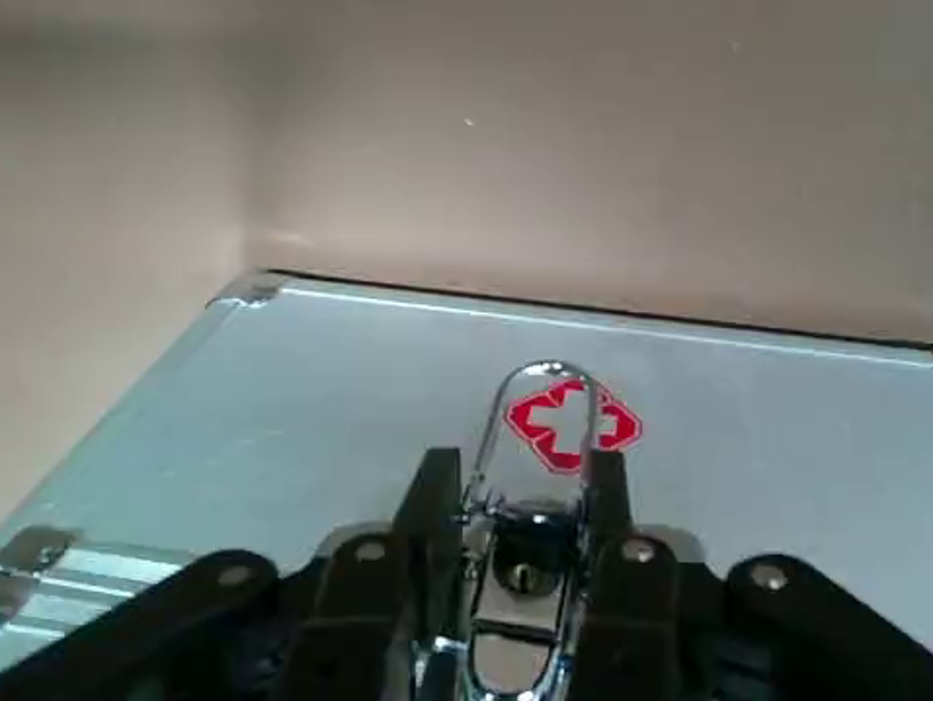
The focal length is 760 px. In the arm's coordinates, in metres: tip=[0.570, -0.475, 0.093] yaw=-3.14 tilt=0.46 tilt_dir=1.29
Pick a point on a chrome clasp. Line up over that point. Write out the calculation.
Chrome clasp: pixel (518, 647)
Going straight down, the gripper lands at: (527, 490)
Gap right in the image ≈ 0.004 m
Gap up in the image ≈ -0.006 m
Image right, in the arm's axes = (cos(yaw), sin(yaw)) = (cos(-3.14), sin(-3.14)) = (-1.000, -0.002)
Image up, in the arm's axes = (-sin(yaw), cos(yaw)) = (0.002, -1.000)
Move = gap right · image right + gap up · image up = 0.004 · (-1.000, -0.002) + (-0.006) · (0.002, -1.000) = (-0.004, 0.006) m
Goal = tip + move = (0.570, -0.475) + (-0.004, 0.006) = (0.566, -0.469) m
Distance to move = √((-0.004)² + 0.006²) = 0.007 m
Lined up already (within 0.02 m)? 0.007 < 0.02, so yes
